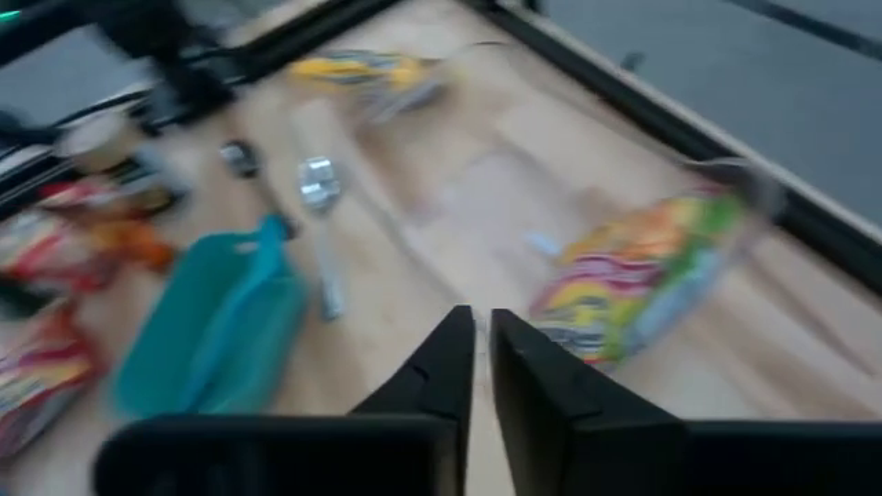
**Question:** Please report the distance between the fingertips and the metal spoon at (320, 183). (in mm)
**Answer:** approx. 377 millimeters

**Question:** How far laterally do the gripper fingers have to travel to be aligned with the packet at (638, 270) in mm?
**Answer:** right: 88 millimeters

**Question:** How far should the end effector advance along its axis to be level with the packet at (638, 270) in mm?
**Answer:** approx. 110 millimeters

